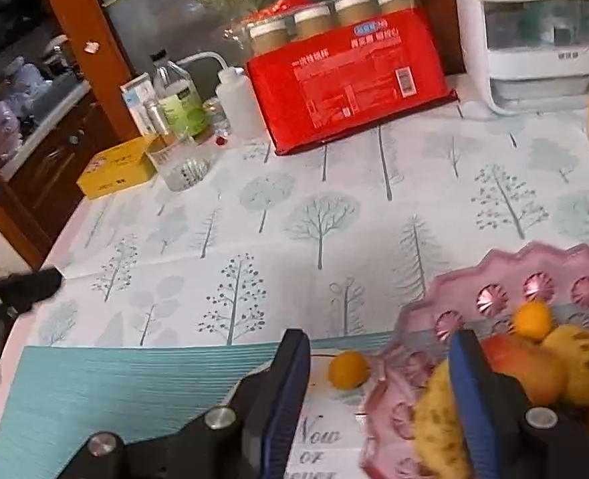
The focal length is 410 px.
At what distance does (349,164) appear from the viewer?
0.562 metres

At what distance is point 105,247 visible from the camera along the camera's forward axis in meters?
0.640

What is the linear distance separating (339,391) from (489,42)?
0.460 meters

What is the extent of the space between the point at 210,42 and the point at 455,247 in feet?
2.012

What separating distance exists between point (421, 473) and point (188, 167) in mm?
571

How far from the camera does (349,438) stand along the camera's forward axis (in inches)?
12.29

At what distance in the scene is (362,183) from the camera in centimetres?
52.6

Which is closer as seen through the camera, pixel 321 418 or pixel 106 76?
pixel 321 418

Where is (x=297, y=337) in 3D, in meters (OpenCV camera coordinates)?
(0.000, 0.028, 0.115)

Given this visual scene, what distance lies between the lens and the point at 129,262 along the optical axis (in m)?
0.584

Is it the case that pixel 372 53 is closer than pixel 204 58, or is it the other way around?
pixel 372 53

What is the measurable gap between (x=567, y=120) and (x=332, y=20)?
38.1 cm

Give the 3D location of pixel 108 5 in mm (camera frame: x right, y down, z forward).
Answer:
(-407, -462, 677)

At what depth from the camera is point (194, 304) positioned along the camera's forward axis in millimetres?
480

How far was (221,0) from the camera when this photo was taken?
0.660 meters

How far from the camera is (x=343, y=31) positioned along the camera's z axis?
530 mm
